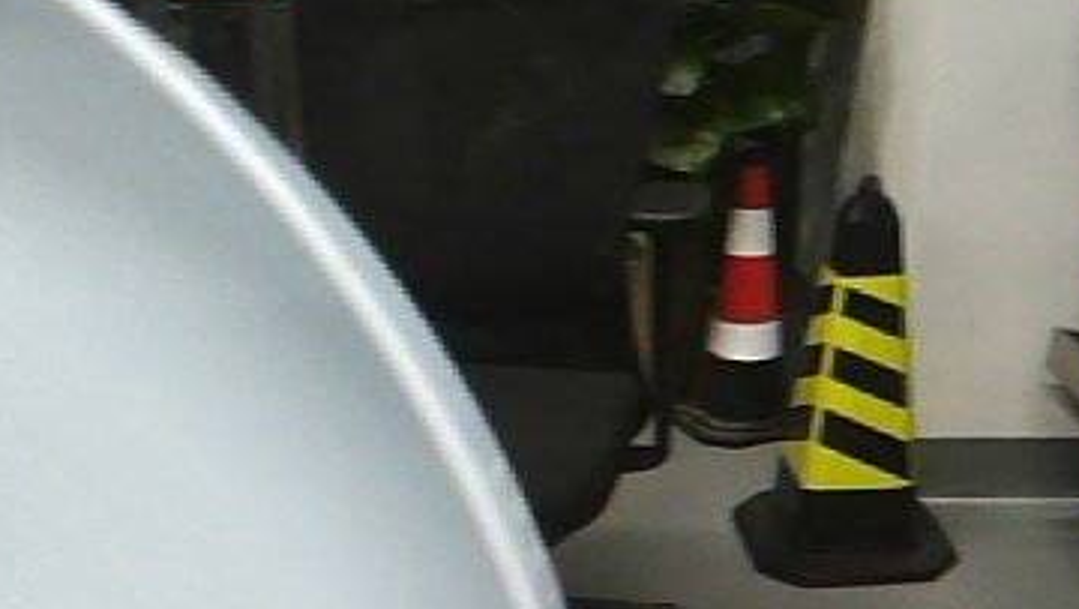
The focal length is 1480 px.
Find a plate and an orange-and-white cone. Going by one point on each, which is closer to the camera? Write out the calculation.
Plate: pixel (82, 523), depth ≈ 15.1 cm
Orange-and-white cone: pixel (741, 406), depth ≈ 277.4 cm
Compare the depths: 15.1 < 277.4
Answer: plate
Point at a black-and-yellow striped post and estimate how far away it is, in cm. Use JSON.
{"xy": [840, 517], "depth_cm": 232.1}
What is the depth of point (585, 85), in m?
1.84
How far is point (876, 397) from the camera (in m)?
2.27
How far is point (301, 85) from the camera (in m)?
1.89
